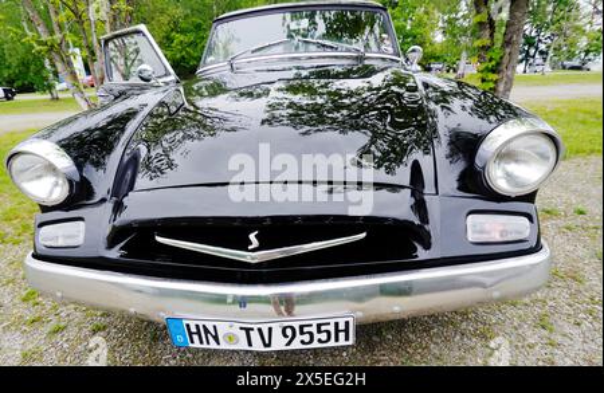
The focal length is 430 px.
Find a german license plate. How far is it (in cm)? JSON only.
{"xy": [262, 333], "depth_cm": 130.4}
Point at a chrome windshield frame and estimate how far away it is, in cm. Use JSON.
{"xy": [295, 58], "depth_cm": 227.9}
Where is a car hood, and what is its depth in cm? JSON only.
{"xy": [287, 129], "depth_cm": 149.7}
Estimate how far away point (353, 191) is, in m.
1.29
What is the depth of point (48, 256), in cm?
142.4
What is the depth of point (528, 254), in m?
1.31
